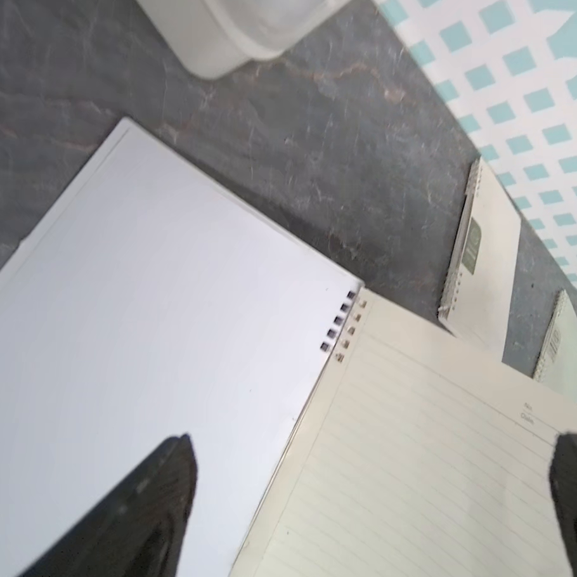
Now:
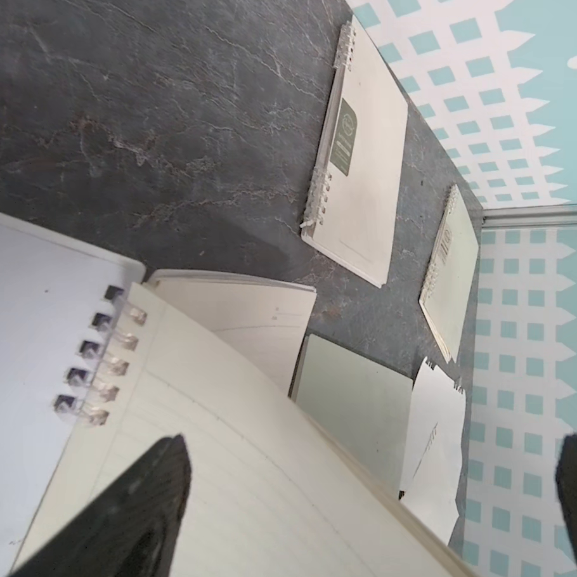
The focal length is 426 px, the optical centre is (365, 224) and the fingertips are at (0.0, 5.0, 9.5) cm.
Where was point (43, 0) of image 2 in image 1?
[321, 168]
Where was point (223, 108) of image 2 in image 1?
[396, 224]
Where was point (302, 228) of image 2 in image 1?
[439, 311]
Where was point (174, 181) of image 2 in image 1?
[368, 270]
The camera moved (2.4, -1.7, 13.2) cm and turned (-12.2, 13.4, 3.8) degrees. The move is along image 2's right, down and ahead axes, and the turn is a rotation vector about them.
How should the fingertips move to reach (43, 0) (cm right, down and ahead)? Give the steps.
In image 1: (321, 168)
Lens distortion: small
Without the rotation = (321, 168) rotated by (12.2, -13.4, -3.8) degrees = (203, 72)
Disparity in x = 203 - 43 = 160 px
Pixels from centre = 203 - 365 = -162 px
Depth = (focal length · move right - pixels from centre · move ahead) / disparity = (426 · 2.4 - (-162) · 13.2) / 160 = (1022.4 - (-2138.4)) / 160 = 3160.8 / 160 = 19.8 cm
Right of the camera ≈ -15.1 cm
Down from the camera ≈ -9.8 cm
Offset = (right, down, depth) - fingertips = (-15.1, -9.8, 19.8) - (0.0, 5.0, 9.5) = (-15.1, -14.8, 10.3) cm
Between the fingers? no
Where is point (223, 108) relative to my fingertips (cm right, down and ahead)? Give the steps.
In image 1: (396, 224)
Lens distortion: small
Without the rotation = (396, 224) rotated by (12.2, -13.4, -3.8) degrees = (292, 132)
Disparity in x = 292 - 223 = 69 px
Pixels from centre = 292 - 365 = -73 px
Depth = (focal length · move right - pixels from centre · move ahead) / disparity = (426 · 2.4 - (-73) · 13.2) / 69 = (1022.4 - (-963.6)) / 69 = 1986 / 69 = 28.8 cm
Right of the camera ≈ -9.6 cm
Down from the camera ≈ -7.3 cm
Offset = (right, down, depth) - fingertips = (-9.6, -7.3, 28.8) - (0.0, 5.0, 9.5) = (-9.6, -12.3, 19.3) cm
Between the fingers? no
